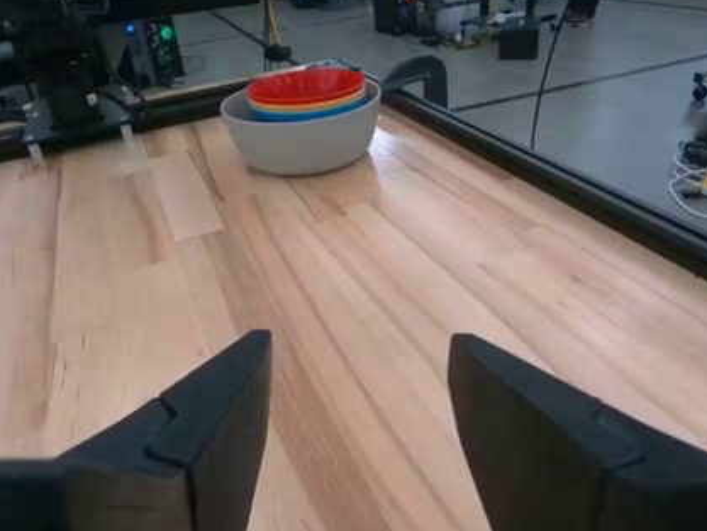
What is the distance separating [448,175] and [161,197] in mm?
268

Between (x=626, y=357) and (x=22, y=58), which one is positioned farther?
(x=22, y=58)

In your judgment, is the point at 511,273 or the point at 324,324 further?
the point at 511,273

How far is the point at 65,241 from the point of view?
44.8 centimetres

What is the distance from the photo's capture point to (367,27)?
5.179m

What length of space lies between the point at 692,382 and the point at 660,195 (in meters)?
2.221

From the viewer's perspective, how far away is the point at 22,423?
28.5 centimetres

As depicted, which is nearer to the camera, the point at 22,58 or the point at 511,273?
the point at 511,273

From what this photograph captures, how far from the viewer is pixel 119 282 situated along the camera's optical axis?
0.391 metres

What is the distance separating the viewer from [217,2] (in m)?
0.987

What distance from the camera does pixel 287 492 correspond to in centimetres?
24.6

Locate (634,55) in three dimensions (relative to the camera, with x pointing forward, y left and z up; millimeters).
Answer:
(3872, -1937, 1452)

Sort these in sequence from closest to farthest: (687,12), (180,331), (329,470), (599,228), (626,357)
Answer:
(329,470)
(626,357)
(180,331)
(599,228)
(687,12)

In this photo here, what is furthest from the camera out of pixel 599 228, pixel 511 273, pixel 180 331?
pixel 599 228

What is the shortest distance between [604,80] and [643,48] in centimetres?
81.8

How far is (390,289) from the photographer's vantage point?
37.0 cm

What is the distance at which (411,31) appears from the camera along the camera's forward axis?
489.6 cm

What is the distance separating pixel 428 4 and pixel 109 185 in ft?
15.798

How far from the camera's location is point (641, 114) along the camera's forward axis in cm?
299.0

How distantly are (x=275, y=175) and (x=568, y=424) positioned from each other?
0.485 meters

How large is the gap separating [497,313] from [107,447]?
12.14 inches

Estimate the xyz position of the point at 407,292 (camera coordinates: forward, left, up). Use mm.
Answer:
(366, -35, -18)

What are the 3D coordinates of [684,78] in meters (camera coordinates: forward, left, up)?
(3.389, -1.982, 1.122)
